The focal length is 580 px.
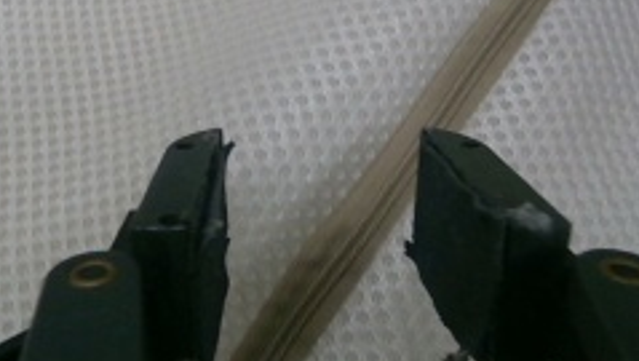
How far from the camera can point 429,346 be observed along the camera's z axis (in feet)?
0.378

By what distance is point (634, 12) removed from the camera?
17.5 cm

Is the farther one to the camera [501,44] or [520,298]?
[501,44]

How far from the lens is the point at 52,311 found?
63 mm

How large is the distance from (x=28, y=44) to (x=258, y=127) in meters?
0.076

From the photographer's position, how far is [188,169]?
3.38 inches

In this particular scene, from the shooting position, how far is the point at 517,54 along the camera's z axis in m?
0.163

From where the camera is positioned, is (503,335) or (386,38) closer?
(503,335)

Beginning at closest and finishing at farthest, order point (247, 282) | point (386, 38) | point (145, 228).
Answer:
point (145, 228), point (247, 282), point (386, 38)

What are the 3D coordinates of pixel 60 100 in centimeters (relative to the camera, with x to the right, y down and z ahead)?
(-7.2, -2.2, 15.5)

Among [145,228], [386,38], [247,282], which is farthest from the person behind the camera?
[386,38]

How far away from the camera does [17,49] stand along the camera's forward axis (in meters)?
0.158

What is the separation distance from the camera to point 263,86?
5.97 inches

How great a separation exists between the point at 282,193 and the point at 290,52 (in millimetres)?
47

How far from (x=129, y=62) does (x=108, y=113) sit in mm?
19

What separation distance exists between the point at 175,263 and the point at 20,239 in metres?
0.070

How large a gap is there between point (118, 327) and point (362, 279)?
69 millimetres

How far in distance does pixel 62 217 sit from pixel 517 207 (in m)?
0.099

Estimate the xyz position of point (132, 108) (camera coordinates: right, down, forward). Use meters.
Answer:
(-0.052, -0.020, 0.156)

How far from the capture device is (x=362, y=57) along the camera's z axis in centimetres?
15.4

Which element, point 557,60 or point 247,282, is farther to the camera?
point 557,60

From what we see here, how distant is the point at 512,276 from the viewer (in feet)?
0.246

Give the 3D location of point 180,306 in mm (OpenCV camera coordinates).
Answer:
(-18, 16, 73)
